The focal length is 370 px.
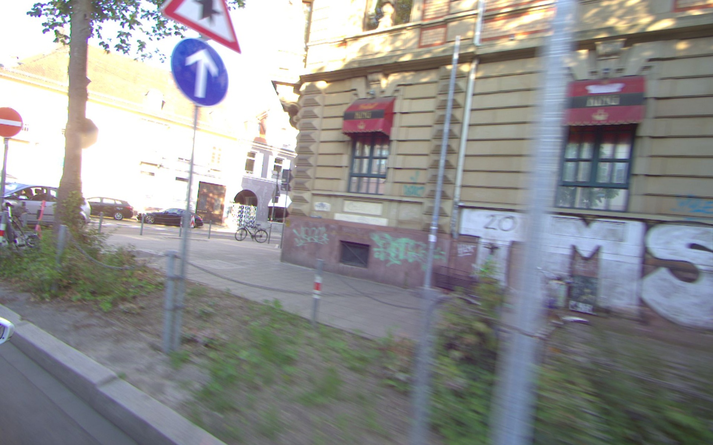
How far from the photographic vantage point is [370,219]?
352 inches

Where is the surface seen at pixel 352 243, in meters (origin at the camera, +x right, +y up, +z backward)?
(-0.14, -0.27, -9.26)

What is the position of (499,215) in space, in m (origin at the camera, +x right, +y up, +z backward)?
(2.91, 0.33, -7.52)

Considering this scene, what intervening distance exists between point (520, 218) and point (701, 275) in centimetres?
281

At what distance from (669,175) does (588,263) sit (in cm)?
186

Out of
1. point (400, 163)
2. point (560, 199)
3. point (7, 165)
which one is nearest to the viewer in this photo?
point (560, 199)

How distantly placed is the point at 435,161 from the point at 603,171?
312 centimetres

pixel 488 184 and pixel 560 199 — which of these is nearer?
pixel 560 199

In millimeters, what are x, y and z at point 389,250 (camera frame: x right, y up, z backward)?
(730, -394, -8499)

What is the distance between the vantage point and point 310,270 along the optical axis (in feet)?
30.2

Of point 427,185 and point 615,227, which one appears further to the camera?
point 427,185

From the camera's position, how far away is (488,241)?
24.7 ft

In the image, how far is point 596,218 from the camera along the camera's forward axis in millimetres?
6601

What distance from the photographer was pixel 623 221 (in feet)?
21.0

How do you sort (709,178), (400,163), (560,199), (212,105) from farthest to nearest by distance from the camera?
(400,163) > (709,178) > (212,105) > (560,199)

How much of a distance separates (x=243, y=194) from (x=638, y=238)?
3781 cm

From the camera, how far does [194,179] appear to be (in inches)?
1298

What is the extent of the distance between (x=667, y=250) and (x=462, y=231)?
11.2 feet

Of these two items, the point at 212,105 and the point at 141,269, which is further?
the point at 141,269

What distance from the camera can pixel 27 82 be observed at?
25.9m

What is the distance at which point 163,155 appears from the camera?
31.3 meters

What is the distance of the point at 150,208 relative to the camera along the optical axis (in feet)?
102

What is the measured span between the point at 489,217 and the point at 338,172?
13.1 feet
